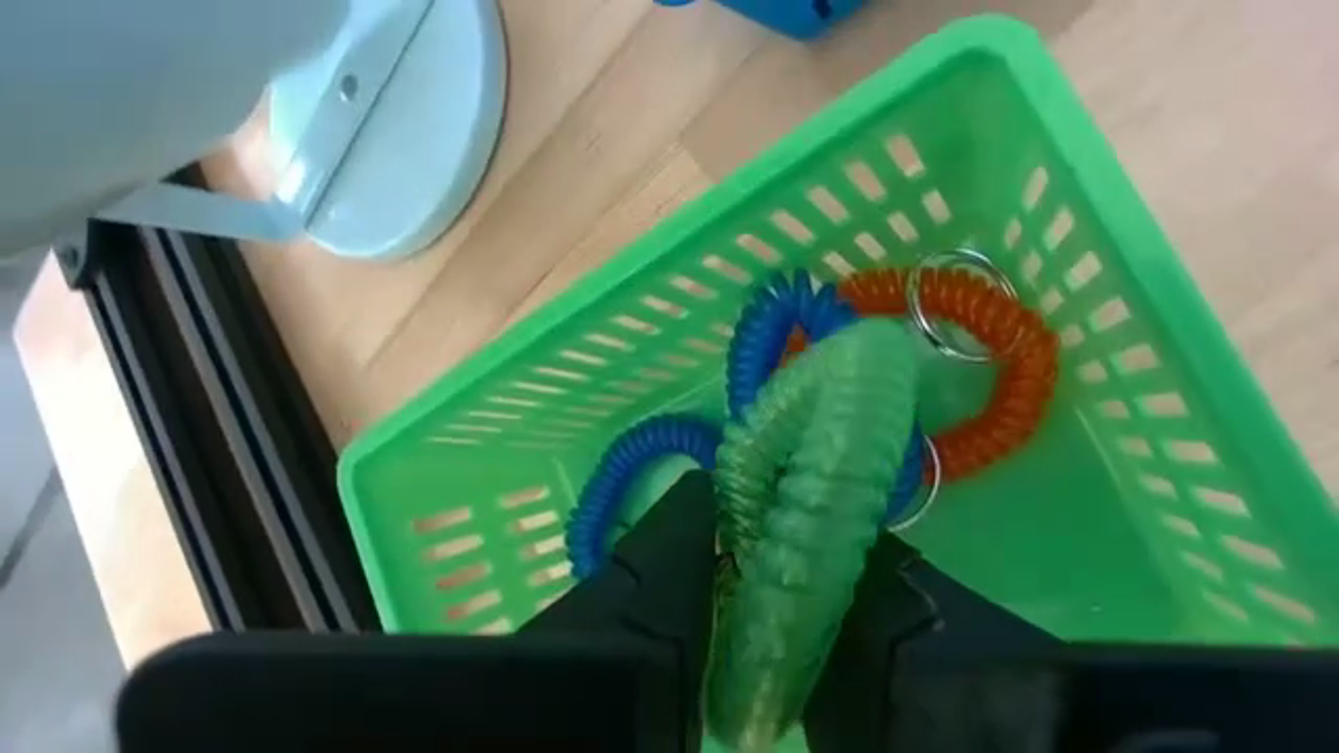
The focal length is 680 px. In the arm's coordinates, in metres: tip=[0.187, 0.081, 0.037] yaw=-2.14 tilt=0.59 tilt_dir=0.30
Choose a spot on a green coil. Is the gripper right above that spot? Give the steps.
Green coil: at (810, 450)
Spot straight below the gripper: (823, 470)
Gap right in the image ~ 0.019 m
Gap up in the image ~ 0.011 m
Image right, in the arm's axes = (cos(yaw), sin(yaw)) = (cos(-2.14), sin(-2.14)) = (-0.539, -0.842)
Image up, in the arm's axes = (-sin(yaw), cos(yaw)) = (0.842, -0.539)
Move = gap right * image right + gap up * image up = 0.019 * (-0.539, -0.842) + 0.011 * (0.842, -0.539) = (-0.001, -0.022) m
Goal = tip + move = (0.187, 0.081) + (-0.001, -0.022) = (0.186, 0.059) m
Distance to move = sqrt((-0.001)**2 + (-0.022)**2) = 0.022 m
Lined up (within 0.02 m)? 0.022 >= 0.02, so no
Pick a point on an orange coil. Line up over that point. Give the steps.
Orange coil: at (965, 302)
Spot straight below the gripper: (823, 470)
Gap right in the image ~ 0.032 m
Gap up in the image ~ 0.035 m
Image right, in the arm's axes = (cos(yaw), sin(yaw)) = (cos(-2.14), sin(-2.14)) = (-0.539, -0.842)
Image up, in the arm's axes = (-sin(yaw), cos(yaw)) = (0.842, -0.539)
Move = gap right * image right + gap up * image up = 0.032 * (-0.539, -0.842) + 0.035 * (0.842, -0.539) = (0.012, -0.046) m
Goal = tip + move = (0.187, 0.081) + (0.012, -0.046) = (0.199, 0.035) m
Distance to move = sqrt(0.012**2 + (-0.046)**2) = 0.048 m
Lined up already (within 0.02 m)? 0.048 >= 0.02, so no
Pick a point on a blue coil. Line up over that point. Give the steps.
Blue coil: at (666, 436)
Spot straight below the gripper: (823, 470)
Gap right in the image ~ -0.035 m
Gap up in the image ~ 0.008 m
Image right, in the arm's axes = (cos(yaw), sin(yaw)) = (cos(-2.14), sin(-2.14)) = (-0.539, -0.842)
Image up, in the arm's axes = (-sin(yaw), cos(yaw)) = (0.842, -0.539)
Move = gap right * image right + gap up * image up = -0.035 * (-0.539, -0.842) + 0.008 * (0.842, -0.539) = (0.026, 0.025) m
Goal = tip + move = (0.187, 0.081) + (0.026, 0.025) = (0.213, 0.106) m
Distance to move = sqrt(0.026**2 + 0.025**2) = 0.036 m
Lined up already (within 0.02 m)? 0.036 >= 0.02, so no
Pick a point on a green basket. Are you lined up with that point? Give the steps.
Green basket: at (1145, 532)
Spot straight below the gripper: (823, 470)
Gap right in the image ~ 0.061 m
Gap up in the image ~ -0.008 m
Image right, in the arm's axes = (cos(yaw), sin(yaw)) = (cos(-2.14), sin(-2.14)) = (-0.539, -0.842)
Image up, in the arm's axes = (-sin(yaw), cos(yaw)) = (0.842, -0.539)
Move = gap right * image right + gap up * image up = 0.061 * (-0.539, -0.842) + (-0.008) * (0.842, -0.539) = (-0.040, -0.047) m
Goal = tip + move = (0.187, 0.081) + (-0.040, -0.047) = (0.147, 0.034) m
Distance to move = sqrt((-0.040)**2 + (-0.047)**2) = 0.062 m
Lined up (within 0.02 m)? 0.062 >= 0.02, so no
